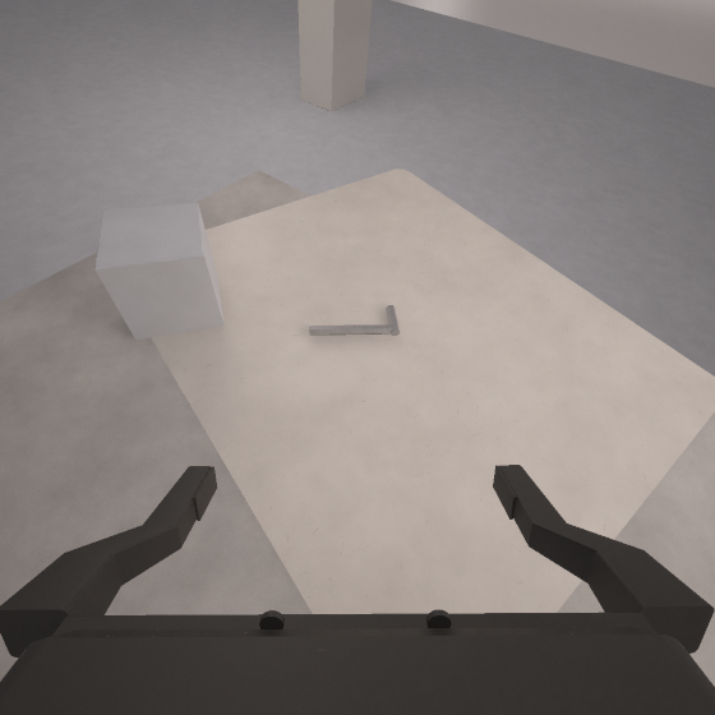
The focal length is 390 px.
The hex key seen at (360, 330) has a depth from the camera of 37.7 centimetres.
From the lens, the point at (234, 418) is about 31.7 centimetres away.
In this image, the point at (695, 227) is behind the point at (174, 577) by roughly 154.3 centimetres.
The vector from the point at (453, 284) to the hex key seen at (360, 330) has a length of 13.7 centimetres.
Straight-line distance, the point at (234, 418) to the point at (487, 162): 214.8 centimetres.
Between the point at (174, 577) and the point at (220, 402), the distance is 12.9 centimetres.
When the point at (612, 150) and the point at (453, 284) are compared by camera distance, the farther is the point at (612, 150).
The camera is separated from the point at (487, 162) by 201.3 centimetres.
